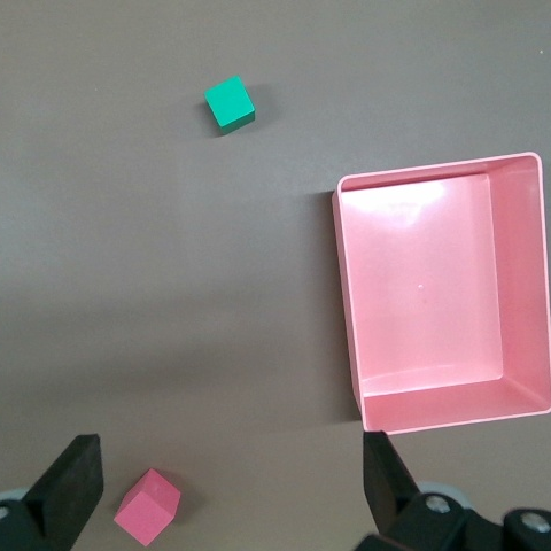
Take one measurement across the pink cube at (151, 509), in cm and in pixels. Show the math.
Actual size: about 6.8 cm
Endpoints: (130, 491), (168, 523)
Size in the image = sqrt((168 - 130)^2 + (523 - 491)^2) = 50 px
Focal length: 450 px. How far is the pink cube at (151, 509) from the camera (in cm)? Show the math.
Distance from the camera = focal length * actual size / size in the image = 450 * 6.8 / 50 = 61.2 cm
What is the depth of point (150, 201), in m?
0.61
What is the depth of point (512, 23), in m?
0.59
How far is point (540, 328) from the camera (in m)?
0.56
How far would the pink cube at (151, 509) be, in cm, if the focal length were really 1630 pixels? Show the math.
Distance from the camera = focal length * actual size / size in the image = 1630 * 6.8 / 50 = 221.7 cm
